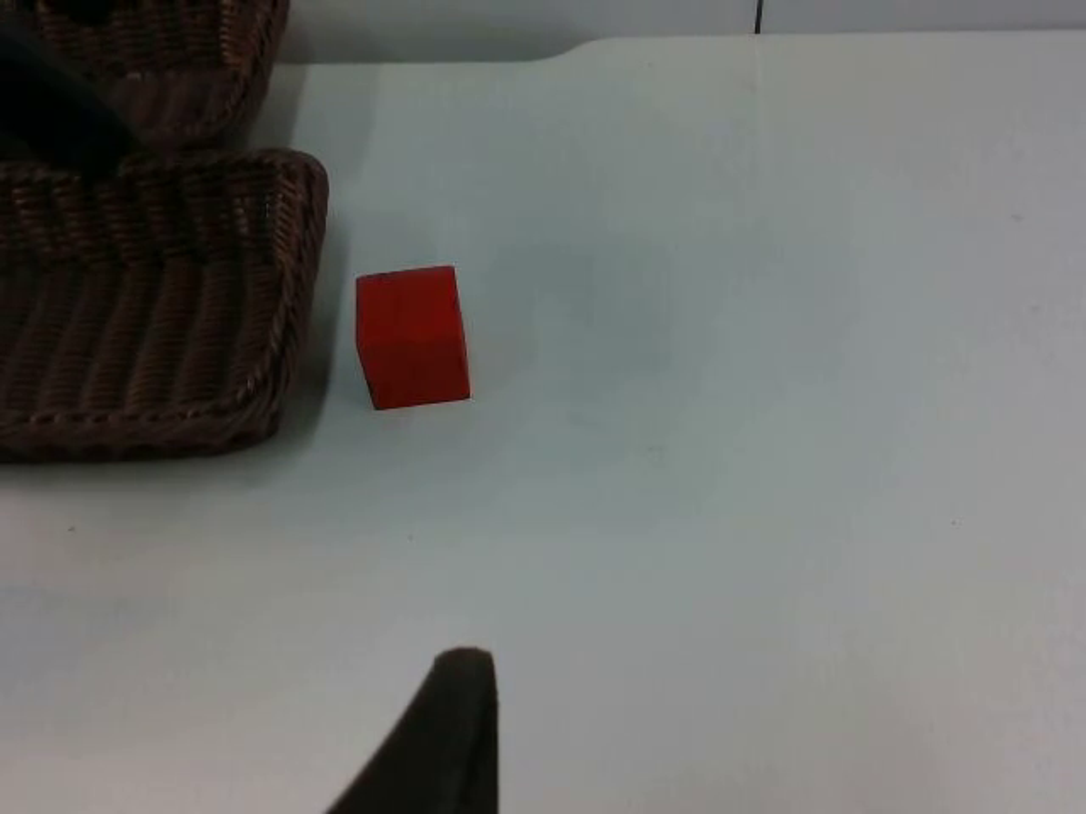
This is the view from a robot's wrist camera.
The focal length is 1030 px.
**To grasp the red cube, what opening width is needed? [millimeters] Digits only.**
50

